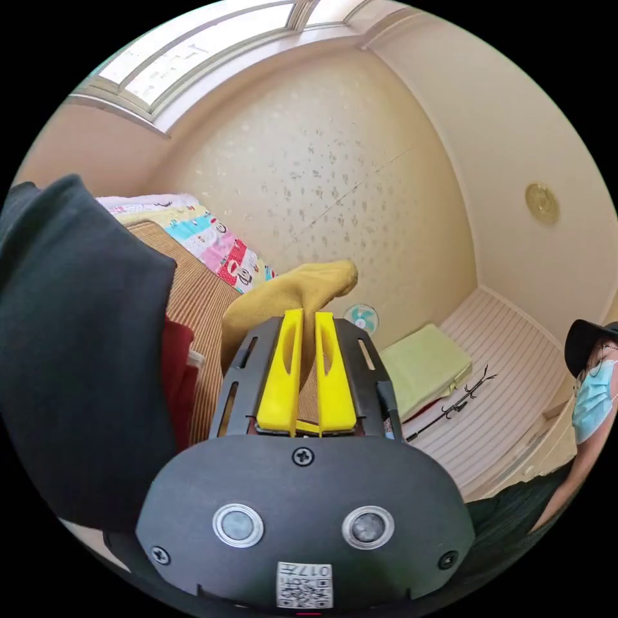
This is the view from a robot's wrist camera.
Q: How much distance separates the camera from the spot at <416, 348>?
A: 2.223 metres
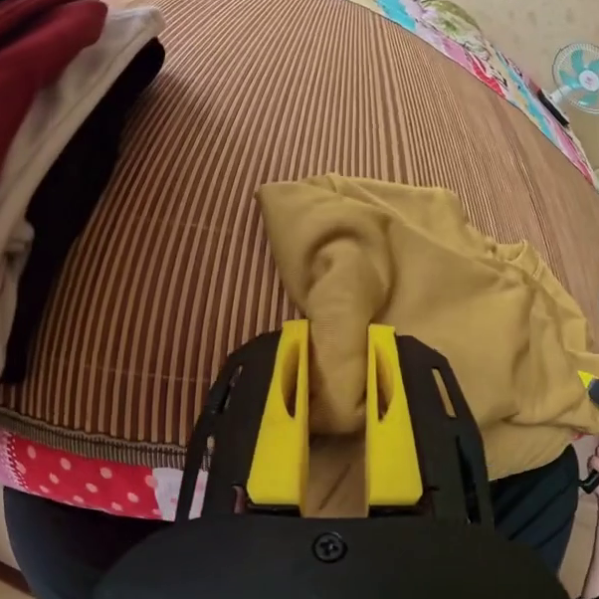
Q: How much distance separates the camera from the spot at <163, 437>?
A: 0.132 metres
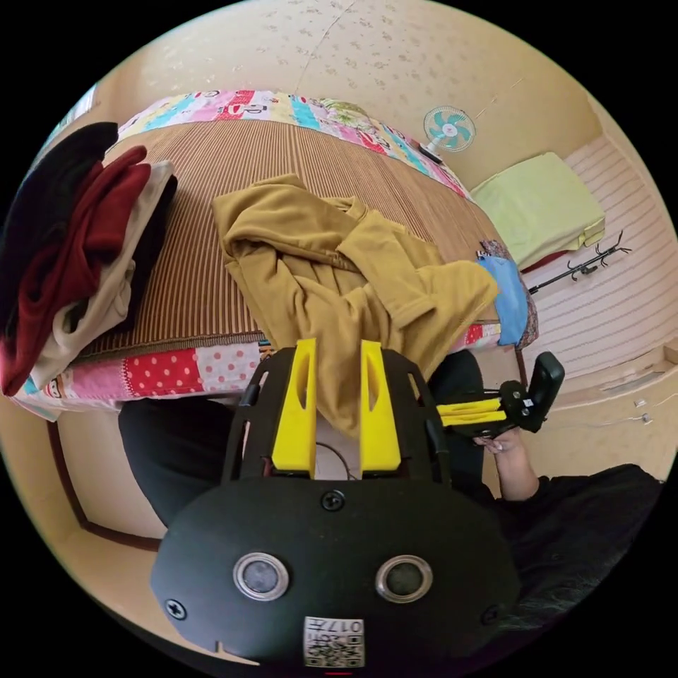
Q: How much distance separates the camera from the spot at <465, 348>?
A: 0.465 metres
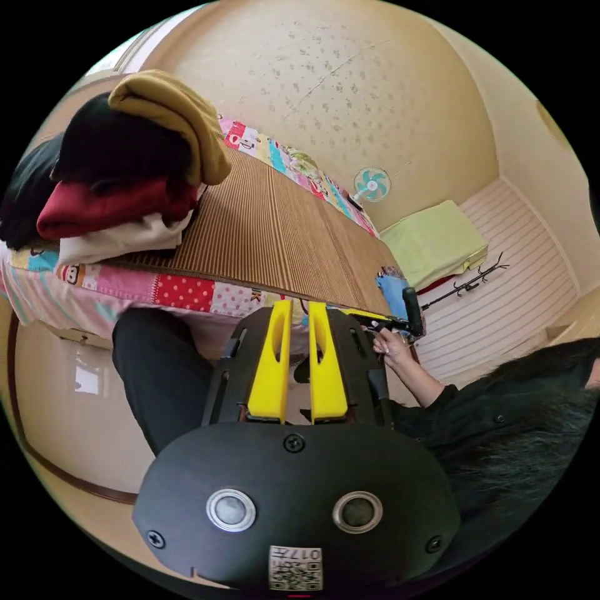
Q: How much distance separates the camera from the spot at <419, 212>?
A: 1.903 metres
